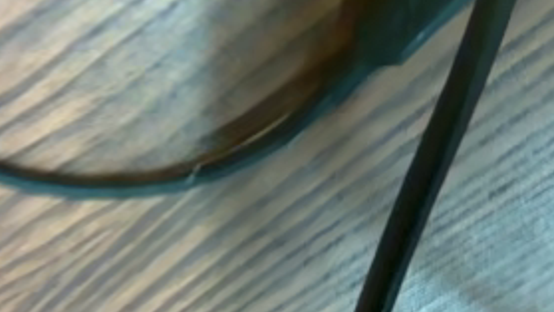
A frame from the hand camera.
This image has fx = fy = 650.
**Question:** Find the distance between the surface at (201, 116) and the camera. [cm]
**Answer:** 12.9

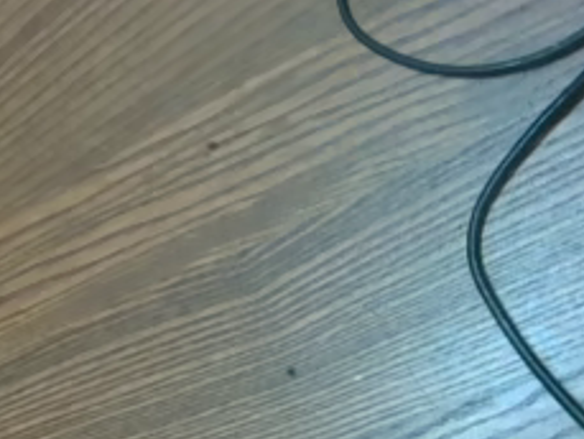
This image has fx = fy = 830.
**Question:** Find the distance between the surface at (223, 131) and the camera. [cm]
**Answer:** 38.0

